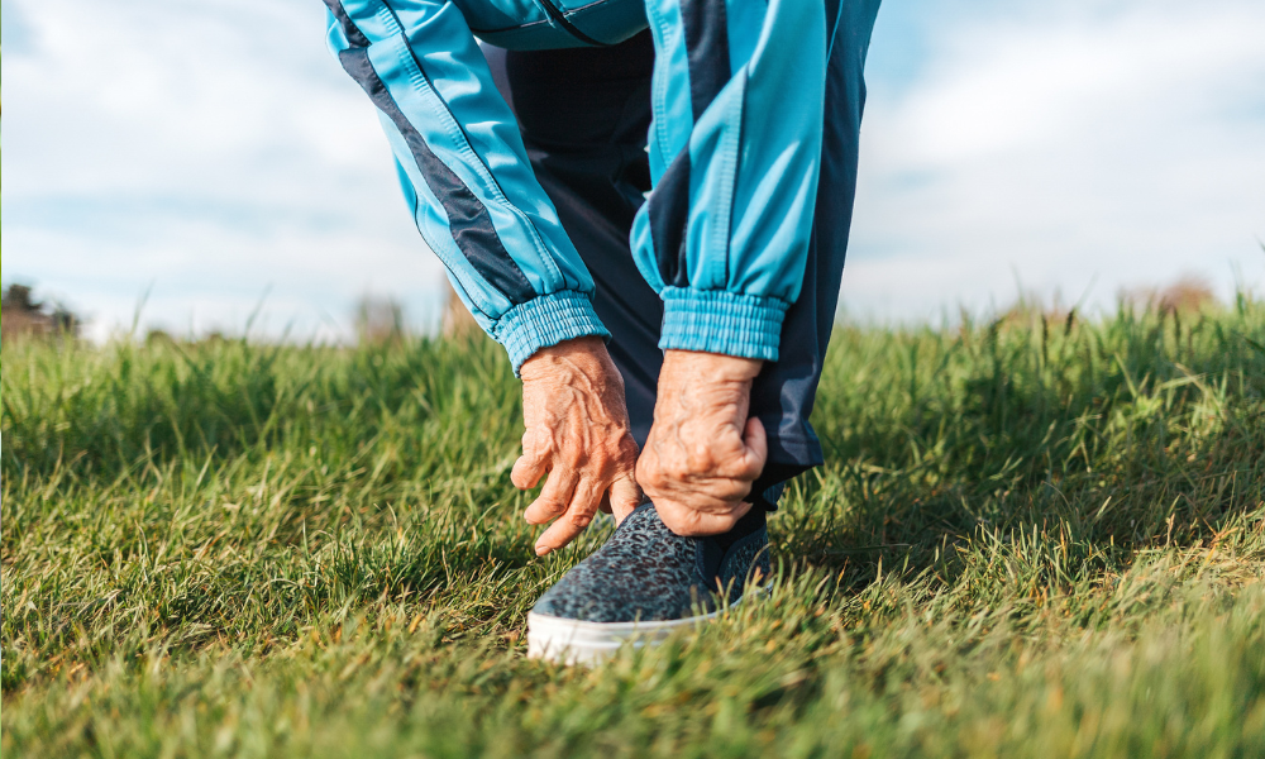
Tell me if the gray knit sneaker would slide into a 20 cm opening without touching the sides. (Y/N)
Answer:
Y
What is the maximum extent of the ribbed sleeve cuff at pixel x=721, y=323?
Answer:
8.5 cm
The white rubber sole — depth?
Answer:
68.9 cm
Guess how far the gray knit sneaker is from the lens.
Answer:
72.6 cm
